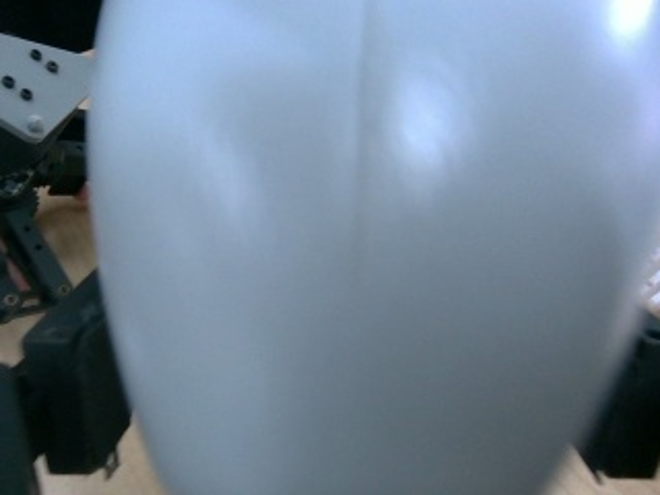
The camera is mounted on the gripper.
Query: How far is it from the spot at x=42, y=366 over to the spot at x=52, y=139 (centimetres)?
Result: approximately 15.6 cm
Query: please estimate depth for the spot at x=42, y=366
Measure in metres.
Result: approximately 0.062 m
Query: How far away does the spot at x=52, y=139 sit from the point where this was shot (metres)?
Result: approximately 0.182 m
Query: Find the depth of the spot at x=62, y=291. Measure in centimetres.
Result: approximately 20.2 cm
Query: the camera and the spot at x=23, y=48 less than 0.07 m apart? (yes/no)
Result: no
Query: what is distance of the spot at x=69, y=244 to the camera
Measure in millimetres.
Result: approximately 276 mm
